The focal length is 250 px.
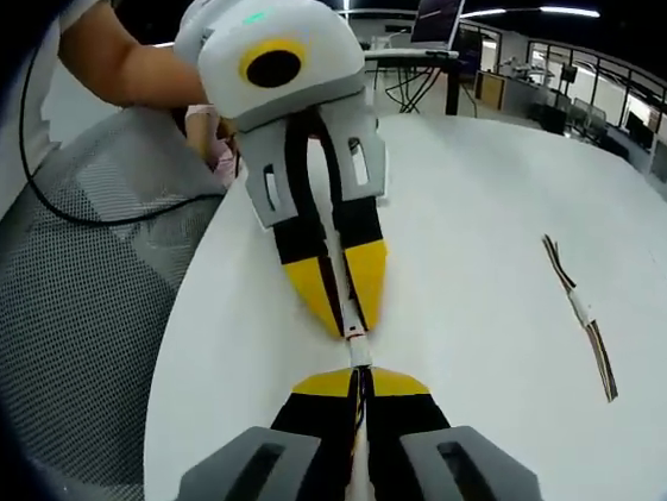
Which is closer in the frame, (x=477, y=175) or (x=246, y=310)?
(x=246, y=310)

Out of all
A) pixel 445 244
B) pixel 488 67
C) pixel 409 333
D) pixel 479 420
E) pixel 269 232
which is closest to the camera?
pixel 479 420

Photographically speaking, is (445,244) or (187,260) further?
(187,260)

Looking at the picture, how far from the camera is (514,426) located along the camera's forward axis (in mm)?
83

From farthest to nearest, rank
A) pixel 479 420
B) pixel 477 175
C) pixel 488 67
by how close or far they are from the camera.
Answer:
1. pixel 488 67
2. pixel 477 175
3. pixel 479 420

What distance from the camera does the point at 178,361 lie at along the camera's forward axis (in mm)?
138

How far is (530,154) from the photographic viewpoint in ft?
1.044

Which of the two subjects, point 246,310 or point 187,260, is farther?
point 187,260

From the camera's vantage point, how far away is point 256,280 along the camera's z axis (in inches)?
7.18

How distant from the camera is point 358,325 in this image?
0.460 ft

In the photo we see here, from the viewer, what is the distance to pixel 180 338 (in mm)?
151

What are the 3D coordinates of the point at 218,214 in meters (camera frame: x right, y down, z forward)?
(-0.128, -0.040, 0.255)

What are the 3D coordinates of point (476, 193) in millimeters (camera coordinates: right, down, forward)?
(152, -63, 234)

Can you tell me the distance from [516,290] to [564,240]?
106 millimetres

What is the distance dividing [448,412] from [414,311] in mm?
67

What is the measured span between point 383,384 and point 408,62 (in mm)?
553

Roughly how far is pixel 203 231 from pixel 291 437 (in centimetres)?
26.5

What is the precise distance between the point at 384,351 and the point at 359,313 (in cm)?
2.7

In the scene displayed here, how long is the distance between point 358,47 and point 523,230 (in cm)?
20.9

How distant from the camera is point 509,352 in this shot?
115 mm

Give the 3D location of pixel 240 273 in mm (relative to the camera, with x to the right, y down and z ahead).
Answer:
(-74, 17, 190)

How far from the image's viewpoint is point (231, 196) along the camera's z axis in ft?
0.914

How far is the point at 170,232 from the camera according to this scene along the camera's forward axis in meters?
0.227
